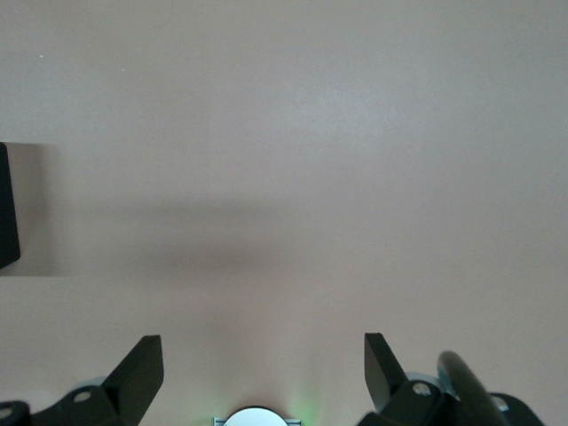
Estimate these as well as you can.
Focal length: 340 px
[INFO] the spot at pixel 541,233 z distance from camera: 26 inches
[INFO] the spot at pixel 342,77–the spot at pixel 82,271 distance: 24 inches
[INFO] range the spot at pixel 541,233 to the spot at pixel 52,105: 37 inches
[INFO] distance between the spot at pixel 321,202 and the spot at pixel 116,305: 18 inches
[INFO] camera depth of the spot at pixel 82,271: 26 inches
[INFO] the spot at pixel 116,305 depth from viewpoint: 27 inches
